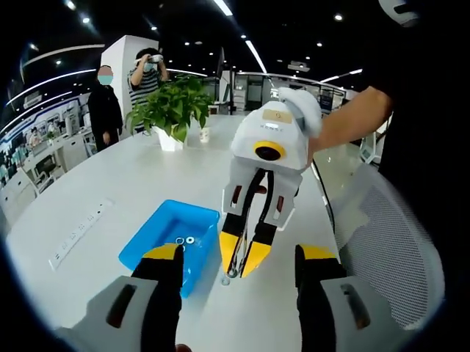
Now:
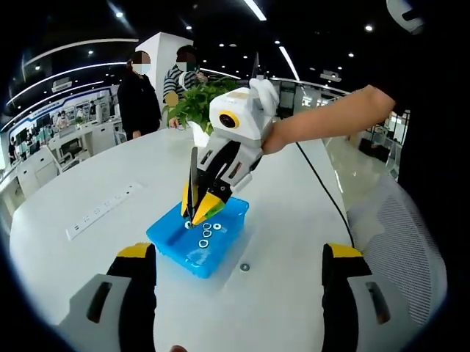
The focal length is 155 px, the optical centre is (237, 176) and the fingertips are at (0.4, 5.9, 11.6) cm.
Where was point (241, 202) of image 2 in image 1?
[212, 212]
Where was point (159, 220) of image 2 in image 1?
[131, 240]
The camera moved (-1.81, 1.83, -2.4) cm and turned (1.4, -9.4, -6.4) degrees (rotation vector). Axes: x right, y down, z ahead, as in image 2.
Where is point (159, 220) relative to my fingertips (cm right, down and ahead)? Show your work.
Same point in image 1: (131, 240)
Lens distortion: too large to triangulate
Estimated depth ≈ 23.8 cm
Right of the camera ≈ -13.6 cm
Down from the camera ≈ 7.6 cm
Offset = (right, down, depth) − fingertips = (-13.6, 7.6, 23.8) − (0.4, 5.9, 11.6) = (-14.0, 1.7, 12.2) cm
Between the fingers? no
